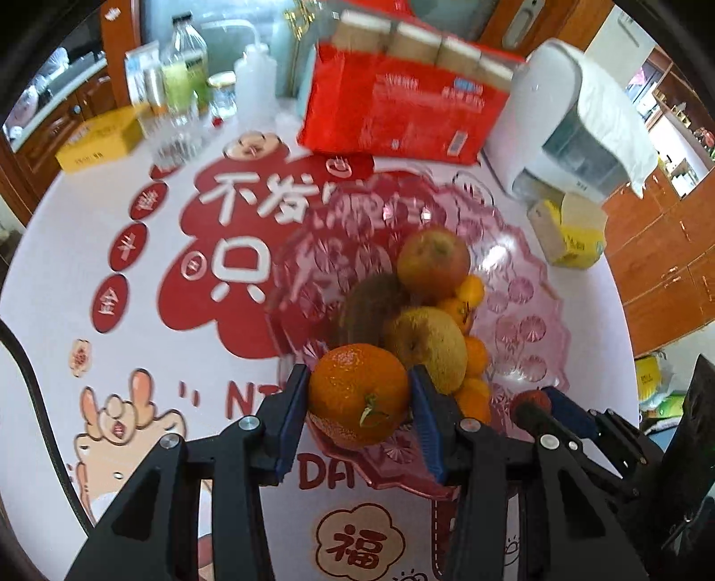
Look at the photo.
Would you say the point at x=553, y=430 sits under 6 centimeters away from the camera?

Nope.

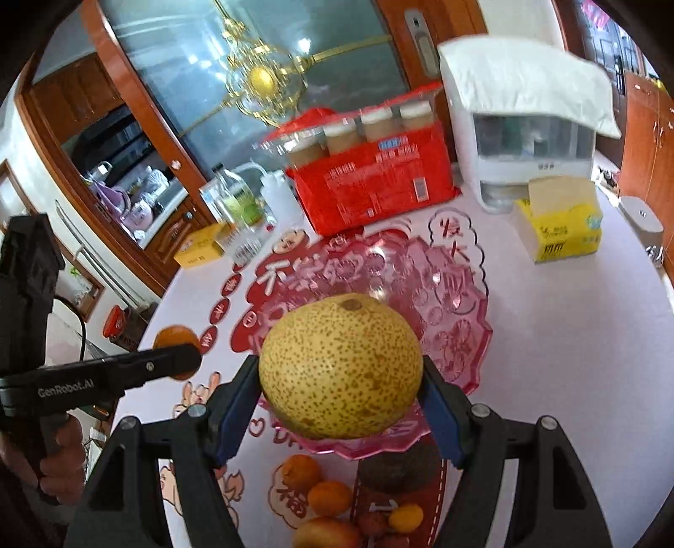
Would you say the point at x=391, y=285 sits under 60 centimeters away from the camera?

Yep.

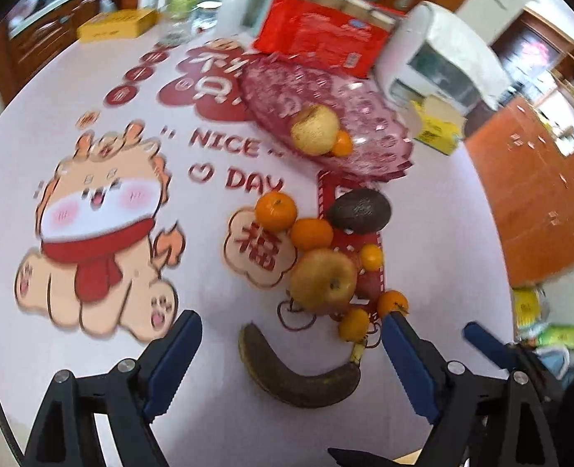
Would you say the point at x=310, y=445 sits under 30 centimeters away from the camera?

Yep.

